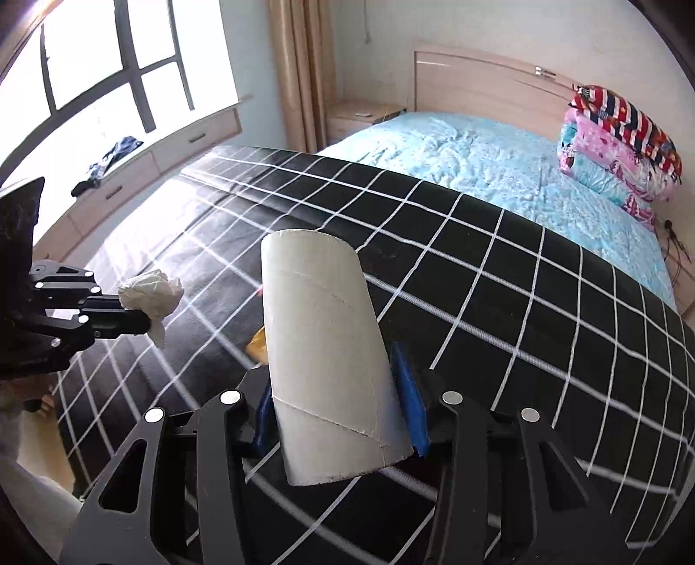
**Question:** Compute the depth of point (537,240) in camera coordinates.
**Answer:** 205 mm

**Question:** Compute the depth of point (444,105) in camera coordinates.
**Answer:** 1363 mm

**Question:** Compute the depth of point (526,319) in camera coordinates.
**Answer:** 162 mm

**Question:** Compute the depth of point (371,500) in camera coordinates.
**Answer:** 109 mm

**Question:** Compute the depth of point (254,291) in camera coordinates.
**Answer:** 209 mm

